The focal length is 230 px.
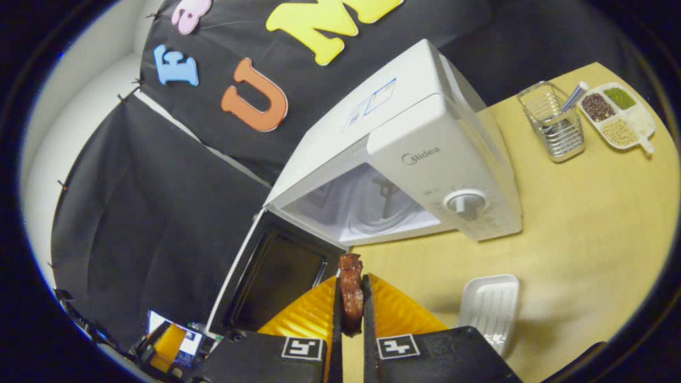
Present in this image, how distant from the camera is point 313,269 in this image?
45.3 centimetres

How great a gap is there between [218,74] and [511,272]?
1.077 m

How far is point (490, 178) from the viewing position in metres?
0.174

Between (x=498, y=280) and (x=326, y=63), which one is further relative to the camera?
(x=326, y=63)

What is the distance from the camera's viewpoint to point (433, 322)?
0.075 metres

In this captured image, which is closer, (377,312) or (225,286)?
(377,312)

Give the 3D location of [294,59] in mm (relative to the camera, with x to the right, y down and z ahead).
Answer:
(-153, -484, 585)

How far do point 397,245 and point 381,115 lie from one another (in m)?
0.329

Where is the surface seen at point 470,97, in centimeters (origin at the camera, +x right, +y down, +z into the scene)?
(16.5, -13.6, 22.2)

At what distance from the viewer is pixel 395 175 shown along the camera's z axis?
20.7 cm

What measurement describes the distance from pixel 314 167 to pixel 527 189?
1.128 feet

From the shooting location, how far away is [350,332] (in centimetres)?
9.0

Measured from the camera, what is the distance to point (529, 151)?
0.938 feet

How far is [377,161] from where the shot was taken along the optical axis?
0.645 ft

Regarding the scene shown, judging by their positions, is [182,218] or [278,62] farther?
[182,218]

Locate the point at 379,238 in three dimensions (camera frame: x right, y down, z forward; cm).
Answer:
(8.4, 11.6, 45.9)

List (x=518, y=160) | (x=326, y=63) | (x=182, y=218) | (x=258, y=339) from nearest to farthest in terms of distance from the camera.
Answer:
(x=258, y=339) < (x=518, y=160) < (x=326, y=63) < (x=182, y=218)

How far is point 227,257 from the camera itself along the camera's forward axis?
38.25 inches

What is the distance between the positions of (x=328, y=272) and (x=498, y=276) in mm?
352

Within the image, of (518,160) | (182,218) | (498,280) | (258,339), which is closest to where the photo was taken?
(258,339)

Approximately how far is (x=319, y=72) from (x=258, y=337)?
73.4cm

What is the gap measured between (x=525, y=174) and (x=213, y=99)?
1090 mm

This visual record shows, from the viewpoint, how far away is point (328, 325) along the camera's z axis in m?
0.079
